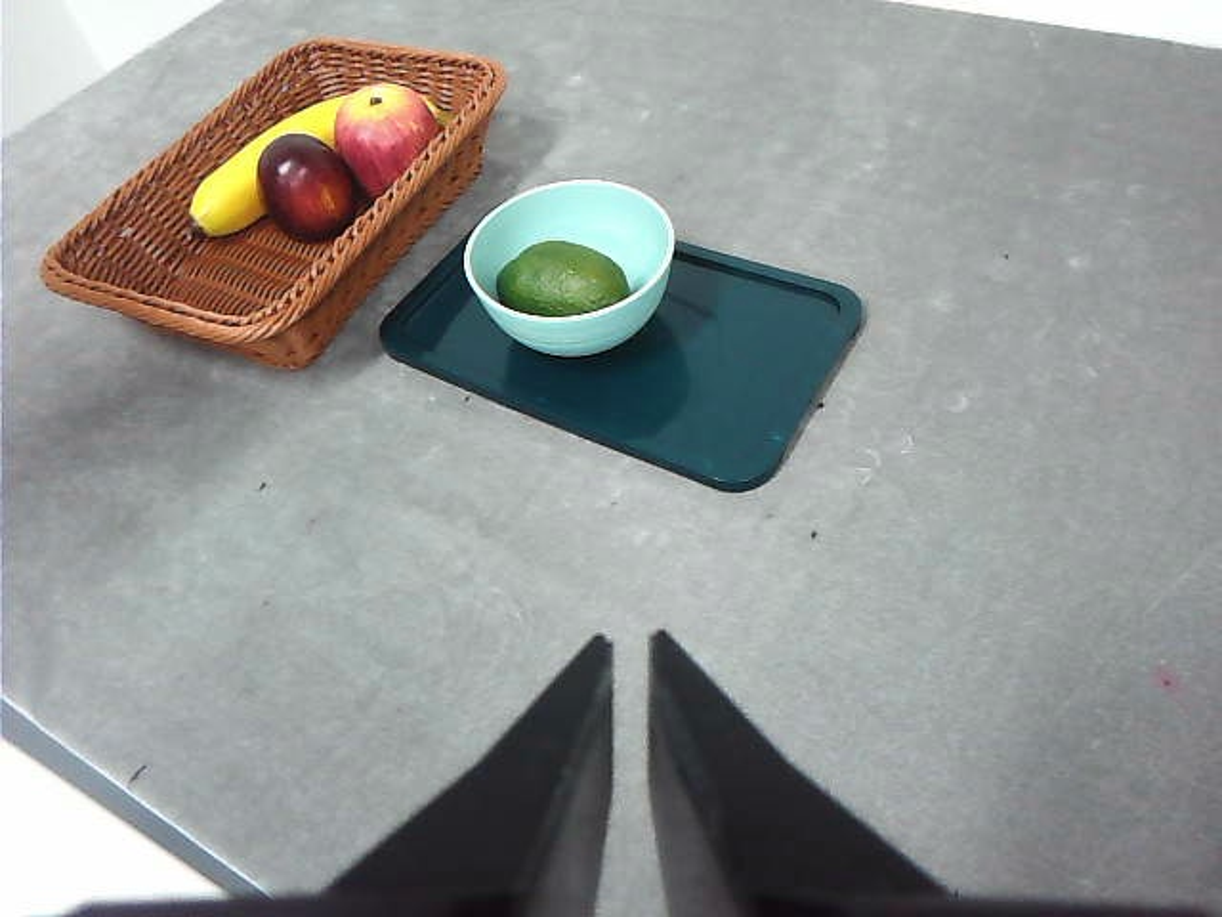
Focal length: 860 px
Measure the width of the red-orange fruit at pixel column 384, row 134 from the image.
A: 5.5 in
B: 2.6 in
B
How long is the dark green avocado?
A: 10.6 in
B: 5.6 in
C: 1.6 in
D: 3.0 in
D
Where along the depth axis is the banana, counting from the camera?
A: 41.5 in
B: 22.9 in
B
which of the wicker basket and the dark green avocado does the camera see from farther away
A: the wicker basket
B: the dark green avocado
A
